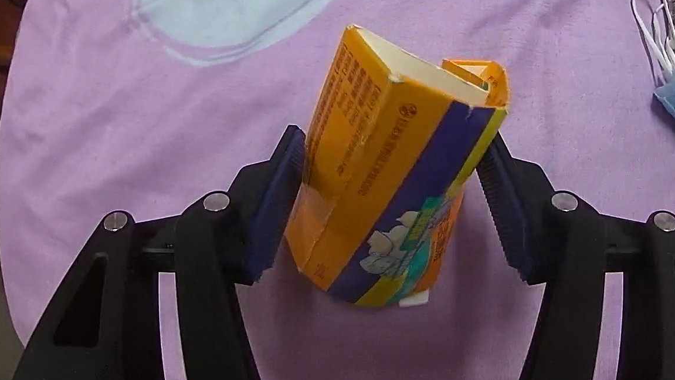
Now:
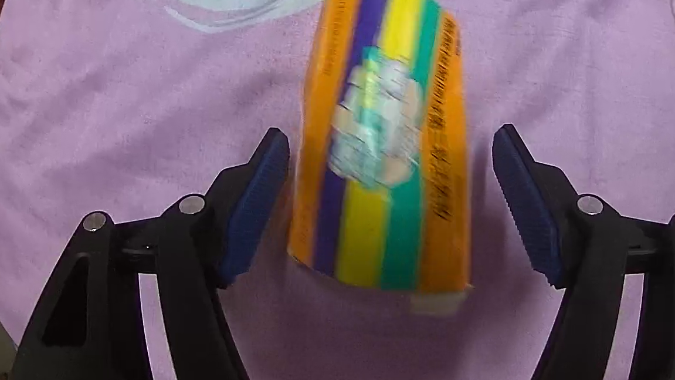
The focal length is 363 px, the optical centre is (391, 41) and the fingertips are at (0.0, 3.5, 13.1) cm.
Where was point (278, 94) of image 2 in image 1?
[267, 117]
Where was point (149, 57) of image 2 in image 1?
[152, 91]
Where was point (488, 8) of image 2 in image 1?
[445, 29]
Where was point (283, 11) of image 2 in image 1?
[265, 44]
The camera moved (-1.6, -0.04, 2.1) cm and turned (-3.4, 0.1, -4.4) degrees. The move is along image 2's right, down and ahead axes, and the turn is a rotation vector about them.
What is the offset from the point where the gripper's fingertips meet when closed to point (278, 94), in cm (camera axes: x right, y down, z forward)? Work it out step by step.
In image 1: (267, 117)
Lens distortion: too large to triangulate
Depth ≈ 14.3 cm
Right of the camera ≈ -4.7 cm
Down from the camera ≈ 2.2 cm
From the fingertips = (right, down, depth) - fingertips = (-4.7, 2.2, 14.3) - (0.0, 3.5, 13.1) = (-4.7, -1.3, 1.2) cm
Would closing now pinch that exact spot? no
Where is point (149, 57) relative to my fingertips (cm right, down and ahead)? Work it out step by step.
In image 1: (152, 91)
Lens distortion: too large to triangulate
Depth ≈ 14.2 cm
Right of the camera ≈ -11.4 cm
Down from the camera ≈ 0.8 cm
From the fingertips = (right, down, depth) - fingertips = (-11.4, 0.8, 14.2) - (0.0, 3.5, 13.1) = (-11.4, -2.7, 1.1) cm
Would closing now pinch that exact spot? no
